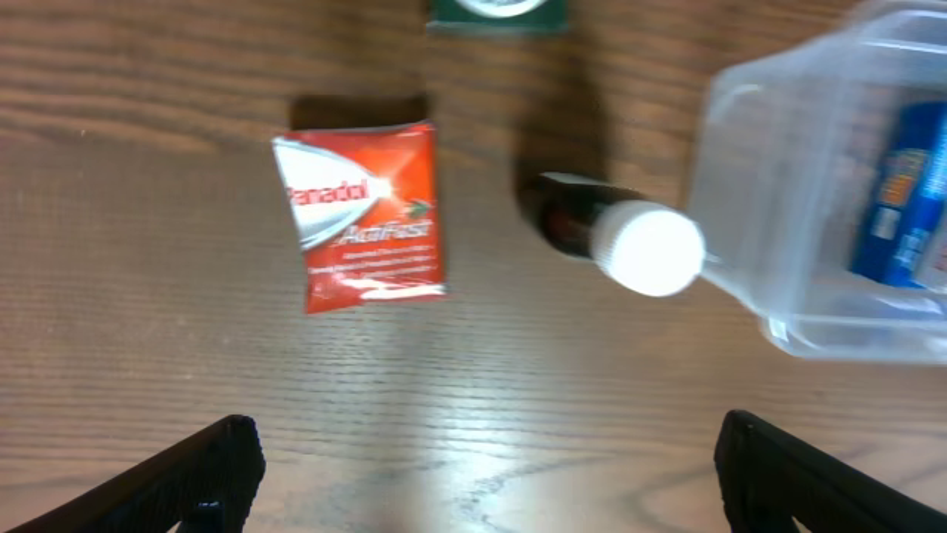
### Lateral avoidance of the bottle: which direction should the gripper move?
Left

### Which way must the container at 807,104 move to reach the white cap at 648,252, left or right?
Left

### Considering only the image's vertical axis, to reach the white cap at 648,252, which way does the container at 807,104 need to move?
Down

### Advancing 20cm: do the gripper fingertips pass the container at 807,104?
Yes

